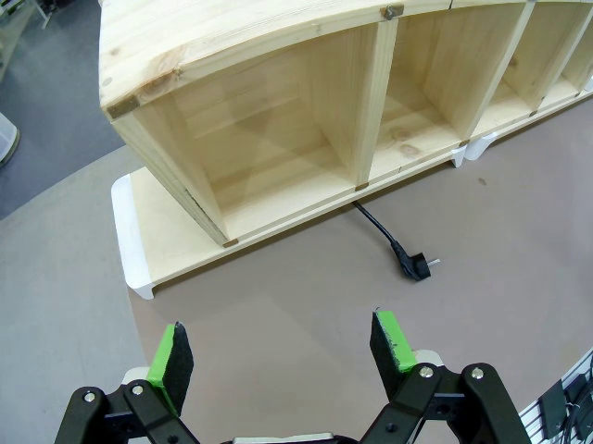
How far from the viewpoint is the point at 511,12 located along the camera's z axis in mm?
245

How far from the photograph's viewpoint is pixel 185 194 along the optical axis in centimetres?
29.5

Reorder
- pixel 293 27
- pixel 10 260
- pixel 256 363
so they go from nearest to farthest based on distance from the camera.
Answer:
pixel 293 27, pixel 256 363, pixel 10 260

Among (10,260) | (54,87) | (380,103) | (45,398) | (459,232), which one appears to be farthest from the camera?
(54,87)

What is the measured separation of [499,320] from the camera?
0.420 m

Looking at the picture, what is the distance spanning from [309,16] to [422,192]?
1.242ft

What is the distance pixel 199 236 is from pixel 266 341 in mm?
174

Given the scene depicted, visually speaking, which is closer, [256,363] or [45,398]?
[256,363]

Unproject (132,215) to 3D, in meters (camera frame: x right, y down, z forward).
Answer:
(-0.254, -0.017, 0.482)

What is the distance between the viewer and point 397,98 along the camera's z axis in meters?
0.491

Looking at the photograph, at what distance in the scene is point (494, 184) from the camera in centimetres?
49.9

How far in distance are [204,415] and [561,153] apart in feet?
2.572

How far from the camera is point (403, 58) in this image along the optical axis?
0.496m

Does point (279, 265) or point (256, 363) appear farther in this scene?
point (279, 265)

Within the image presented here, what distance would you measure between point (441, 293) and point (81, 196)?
1.578 meters

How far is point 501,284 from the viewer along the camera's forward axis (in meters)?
0.439

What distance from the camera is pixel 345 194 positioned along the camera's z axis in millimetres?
452

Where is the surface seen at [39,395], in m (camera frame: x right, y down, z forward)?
(-1.158, 0.761, 1.052)

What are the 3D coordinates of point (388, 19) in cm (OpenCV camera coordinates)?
(6.9, -15.5, 21.1)

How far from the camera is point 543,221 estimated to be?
1.528 feet

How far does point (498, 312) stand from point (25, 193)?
6.703 ft

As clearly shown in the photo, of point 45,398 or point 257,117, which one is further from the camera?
point 45,398

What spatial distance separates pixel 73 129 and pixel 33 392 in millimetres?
1372
